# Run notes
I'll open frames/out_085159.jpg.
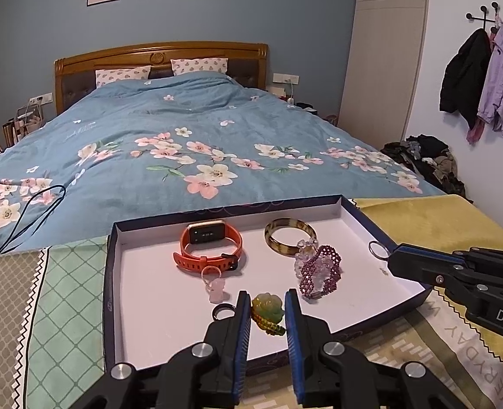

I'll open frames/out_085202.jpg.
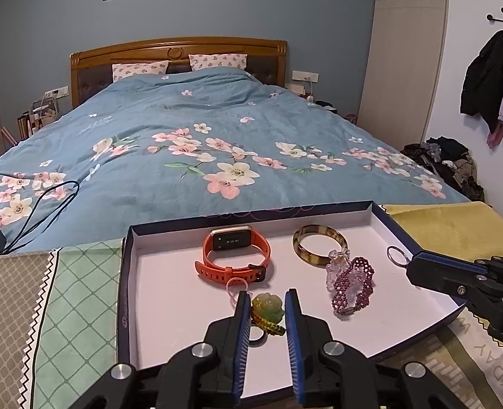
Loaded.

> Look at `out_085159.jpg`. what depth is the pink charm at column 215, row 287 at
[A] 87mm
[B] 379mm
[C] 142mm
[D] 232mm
[D] 232mm
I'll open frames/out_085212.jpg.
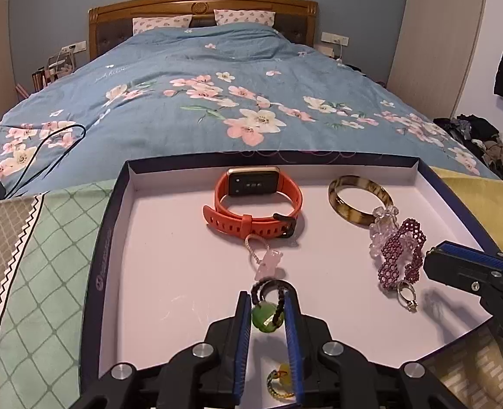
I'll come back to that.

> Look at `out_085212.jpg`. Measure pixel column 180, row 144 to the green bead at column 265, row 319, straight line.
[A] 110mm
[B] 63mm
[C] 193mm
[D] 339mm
[D] 339mm
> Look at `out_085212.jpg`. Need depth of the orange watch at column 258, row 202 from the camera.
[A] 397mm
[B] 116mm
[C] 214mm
[C] 214mm
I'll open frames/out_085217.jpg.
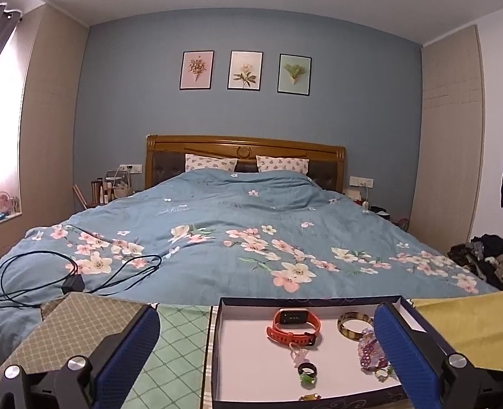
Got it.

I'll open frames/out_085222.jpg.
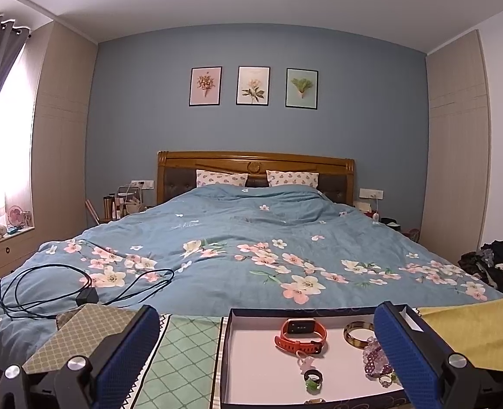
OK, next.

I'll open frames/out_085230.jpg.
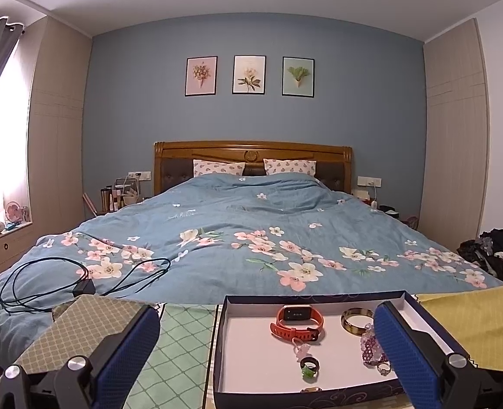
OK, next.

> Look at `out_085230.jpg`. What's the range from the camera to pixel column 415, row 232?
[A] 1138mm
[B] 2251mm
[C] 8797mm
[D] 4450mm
[A] 1138mm
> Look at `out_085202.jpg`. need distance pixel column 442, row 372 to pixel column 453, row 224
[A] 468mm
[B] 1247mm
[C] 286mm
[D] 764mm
[C] 286mm
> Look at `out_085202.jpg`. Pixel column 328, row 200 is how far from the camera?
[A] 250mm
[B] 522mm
[B] 522mm
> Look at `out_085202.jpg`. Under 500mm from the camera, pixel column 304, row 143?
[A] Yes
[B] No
[B] No
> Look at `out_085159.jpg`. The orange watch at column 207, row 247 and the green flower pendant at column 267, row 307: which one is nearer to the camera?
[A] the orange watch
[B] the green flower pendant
[B] the green flower pendant
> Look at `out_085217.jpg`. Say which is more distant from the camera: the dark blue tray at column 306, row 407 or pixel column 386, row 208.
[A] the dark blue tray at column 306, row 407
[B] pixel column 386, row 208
[B] pixel column 386, row 208
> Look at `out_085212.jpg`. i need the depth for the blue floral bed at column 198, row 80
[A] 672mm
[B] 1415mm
[A] 672mm
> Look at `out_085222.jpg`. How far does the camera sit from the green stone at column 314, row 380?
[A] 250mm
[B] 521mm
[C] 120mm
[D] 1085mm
[A] 250mm
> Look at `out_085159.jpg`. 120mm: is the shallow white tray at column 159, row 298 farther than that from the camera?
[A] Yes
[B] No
[A] Yes
